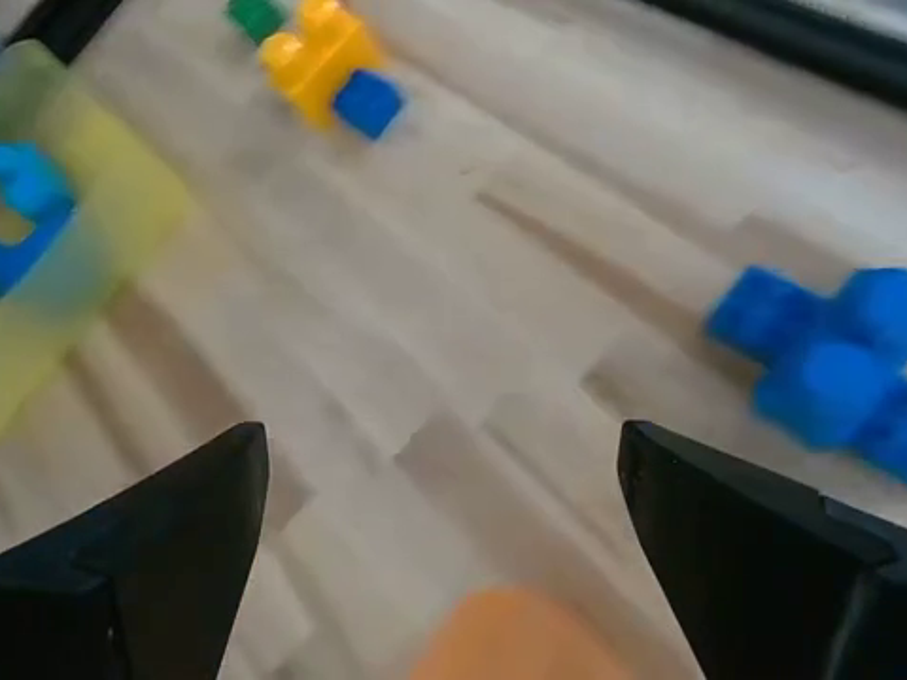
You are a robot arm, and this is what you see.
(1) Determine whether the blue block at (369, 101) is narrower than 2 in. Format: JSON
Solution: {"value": true}
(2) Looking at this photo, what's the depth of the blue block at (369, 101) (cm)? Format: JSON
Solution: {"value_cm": 36.9}
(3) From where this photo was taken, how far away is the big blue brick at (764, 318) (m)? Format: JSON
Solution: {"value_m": 0.253}
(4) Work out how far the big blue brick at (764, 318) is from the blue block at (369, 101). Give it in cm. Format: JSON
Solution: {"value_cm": 24.5}
